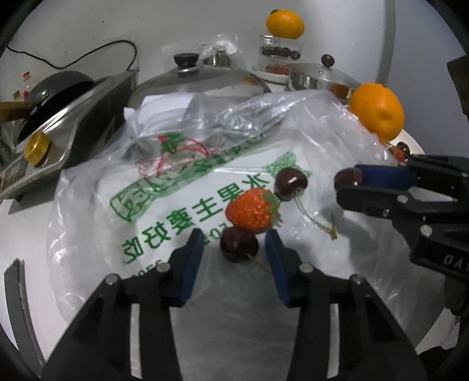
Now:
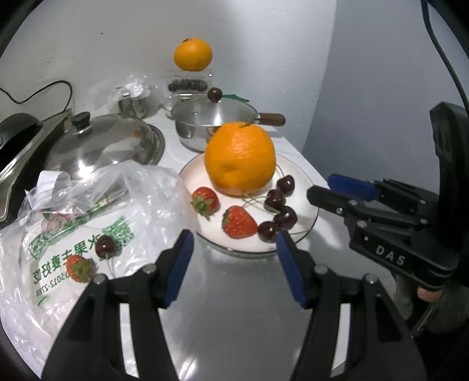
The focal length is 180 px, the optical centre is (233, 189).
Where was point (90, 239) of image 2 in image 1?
[245, 180]
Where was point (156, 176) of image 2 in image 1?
[343, 110]
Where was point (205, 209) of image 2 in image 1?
hidden
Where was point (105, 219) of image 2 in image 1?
[262, 157]
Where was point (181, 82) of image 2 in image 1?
[274, 48]
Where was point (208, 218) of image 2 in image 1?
hidden
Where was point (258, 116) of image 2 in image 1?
hidden
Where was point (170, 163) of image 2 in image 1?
hidden
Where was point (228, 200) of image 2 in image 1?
hidden
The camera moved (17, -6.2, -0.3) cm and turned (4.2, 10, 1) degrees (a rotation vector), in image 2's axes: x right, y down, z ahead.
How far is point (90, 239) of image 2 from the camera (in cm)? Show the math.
Match in image 1: (245, 180)
Lens distortion: too large to triangulate
Depth by eye ≈ 17.5 cm
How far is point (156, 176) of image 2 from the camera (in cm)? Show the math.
Match in image 1: (343, 110)
Lens distortion: too large to triangulate
Depth by eye ≈ 18.0 cm
